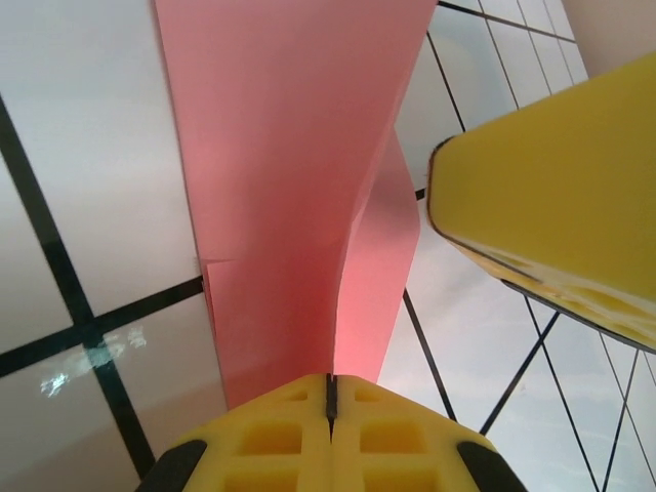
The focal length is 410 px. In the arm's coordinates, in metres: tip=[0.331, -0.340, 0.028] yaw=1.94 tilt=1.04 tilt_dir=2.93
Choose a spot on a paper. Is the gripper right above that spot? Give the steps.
Paper: pixel (288, 205)
Spot straight below the gripper: (282, 395)
Gap right in the picture: about -0.002 m
Gap up in the picture: about 0.054 m
Picture right, in the arm's axes = (cos(yaw), sin(yaw)) = (cos(1.94), sin(1.94)) = (-0.361, 0.933)
Picture up, in the arm's axes = (-sin(yaw), cos(yaw)) = (-0.933, -0.361)
Move = gap right * picture right + gap up * picture up = -0.002 * (-0.361, 0.933) + 0.054 * (-0.933, -0.361) = (-0.050, -0.021) m
Goal = tip + move = (0.331, -0.340) + (-0.050, -0.021) = (0.281, -0.361) m
Distance to move = sqrt((-0.050)^2 + (-0.021)^2) = 0.054 m
Lined up (within 0.02 m)? 0.054 >= 0.02, so no
